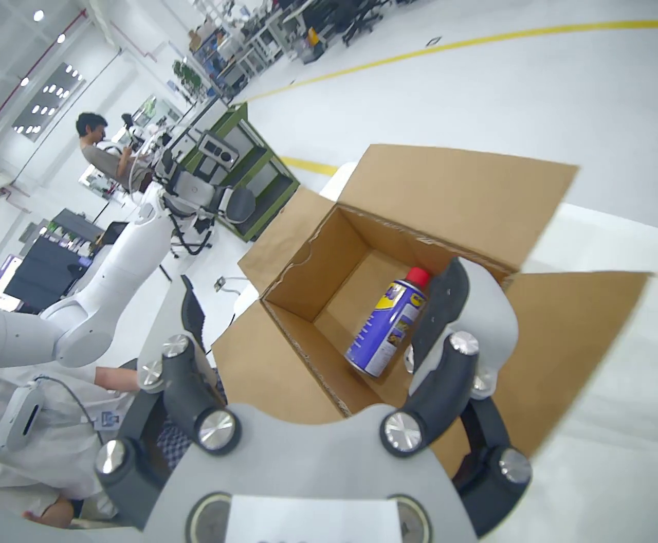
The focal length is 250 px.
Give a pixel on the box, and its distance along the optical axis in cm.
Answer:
(289,330), 39.9 cm

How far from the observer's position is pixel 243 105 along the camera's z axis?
1.469 m

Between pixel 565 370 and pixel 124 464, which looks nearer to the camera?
pixel 124 464

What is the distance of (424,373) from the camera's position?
0.072m

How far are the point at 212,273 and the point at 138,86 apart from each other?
18.546ft

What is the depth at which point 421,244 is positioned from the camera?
0.335 metres

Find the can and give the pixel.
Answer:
(387, 330)

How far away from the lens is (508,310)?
7.7cm

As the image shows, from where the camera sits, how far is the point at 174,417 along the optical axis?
6.5 centimetres

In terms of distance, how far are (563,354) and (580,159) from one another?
1409 mm

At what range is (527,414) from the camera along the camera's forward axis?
13.6 cm

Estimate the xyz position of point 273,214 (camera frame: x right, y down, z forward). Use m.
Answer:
(-0.368, -0.364, 1.896)

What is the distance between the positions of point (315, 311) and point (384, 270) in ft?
0.562

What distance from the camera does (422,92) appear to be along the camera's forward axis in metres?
1.862

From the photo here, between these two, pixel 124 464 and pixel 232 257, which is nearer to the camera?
pixel 124 464

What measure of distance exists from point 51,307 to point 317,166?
195.3cm

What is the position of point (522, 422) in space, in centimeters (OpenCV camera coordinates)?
(12.1, 9.7, 13.6)

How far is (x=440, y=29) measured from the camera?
2230 millimetres

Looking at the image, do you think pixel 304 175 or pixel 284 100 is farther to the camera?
pixel 284 100
